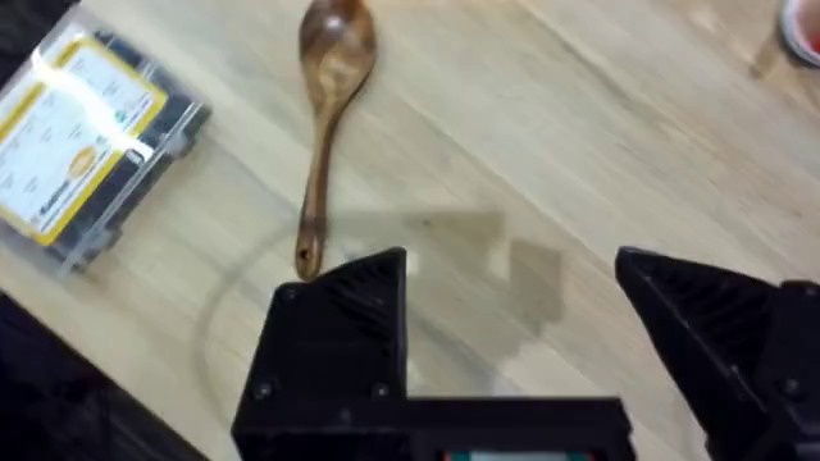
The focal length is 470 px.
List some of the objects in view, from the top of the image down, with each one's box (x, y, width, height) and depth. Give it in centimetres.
- brown wooden spoon: [295, 0, 82, 280], 41.5 cm
- clear plastic case: [0, 6, 209, 268], 38.6 cm

